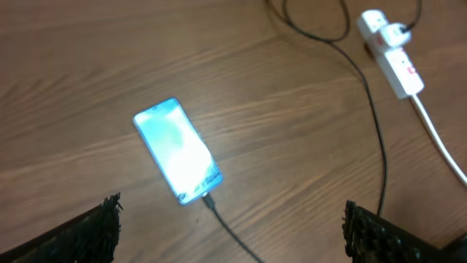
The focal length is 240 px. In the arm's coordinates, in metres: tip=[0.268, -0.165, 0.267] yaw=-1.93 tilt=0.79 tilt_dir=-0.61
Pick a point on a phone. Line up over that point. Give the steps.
Phone: at (179, 150)
Where the gripper would land: (187, 207)
Error right in the image ≈ -0.020 m
Error up in the image ≈ 0.083 m
Image right, in the arm's axes = (cos(yaw), sin(yaw)) = (cos(-1.93), sin(-1.93)) = (-0.352, -0.936)
Image up, in the arm's axes = (-sin(yaw), cos(yaw)) = (0.936, -0.352)
Move = error right · image right + error up · image up = -0.020 · (-0.352, -0.936) + 0.083 · (0.936, -0.352) = (0.085, -0.010) m
New position = tip + move = (0.268, -0.165) + (0.085, -0.010) = (0.353, -0.175) m
Distance to move = √(0.085² + (-0.010)²) = 0.086 m
Lined up already (within 0.02 m)? 0.086 ≥ 0.02, so no
